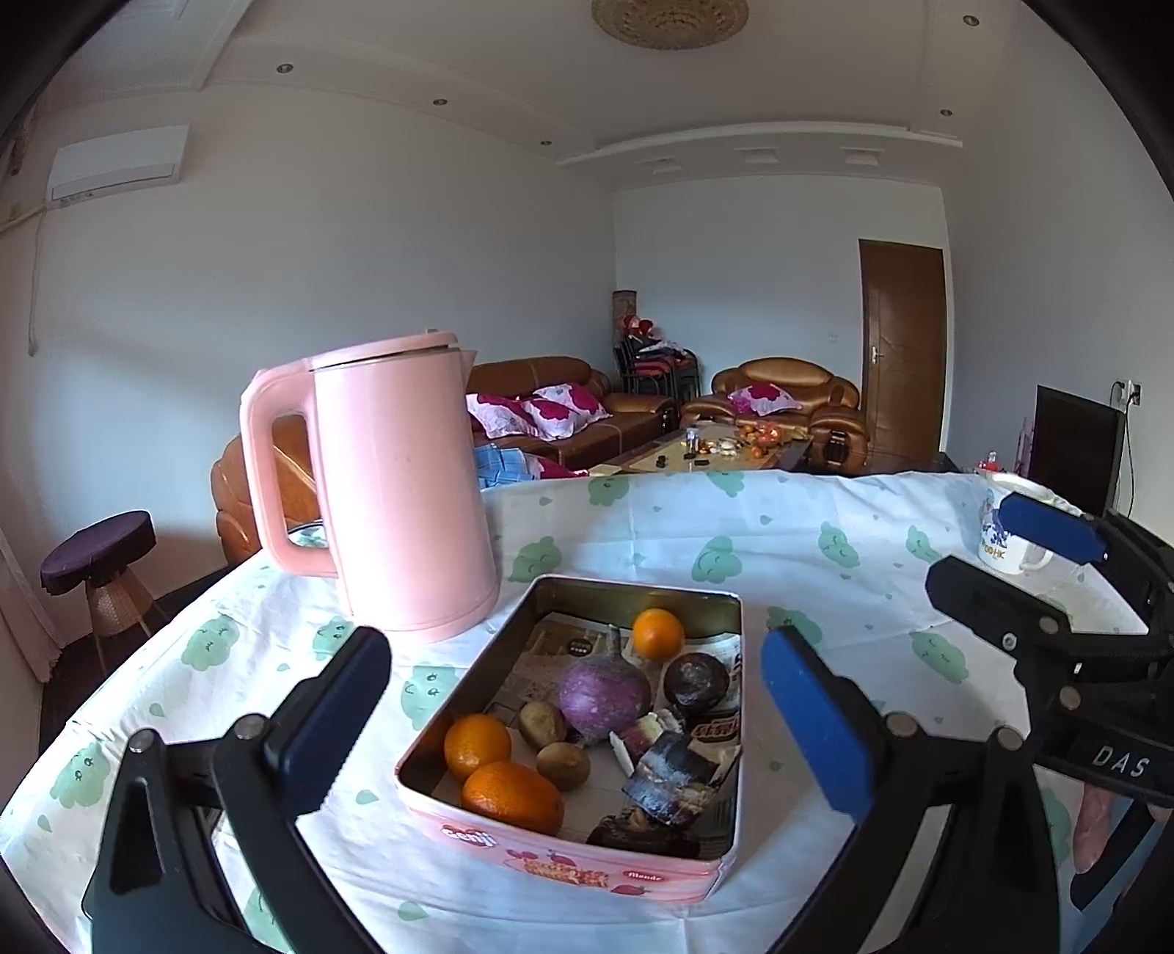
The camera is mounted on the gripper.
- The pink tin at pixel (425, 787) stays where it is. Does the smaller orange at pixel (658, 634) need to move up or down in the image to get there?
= down
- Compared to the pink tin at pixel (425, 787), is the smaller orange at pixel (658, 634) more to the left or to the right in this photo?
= right
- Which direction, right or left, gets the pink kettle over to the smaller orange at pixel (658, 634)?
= right
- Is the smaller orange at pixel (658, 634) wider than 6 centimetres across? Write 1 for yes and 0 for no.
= 0
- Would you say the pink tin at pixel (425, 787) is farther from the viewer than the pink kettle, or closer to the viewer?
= closer
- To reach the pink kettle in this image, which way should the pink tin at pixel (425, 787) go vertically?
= up
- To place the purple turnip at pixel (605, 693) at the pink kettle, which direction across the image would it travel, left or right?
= left
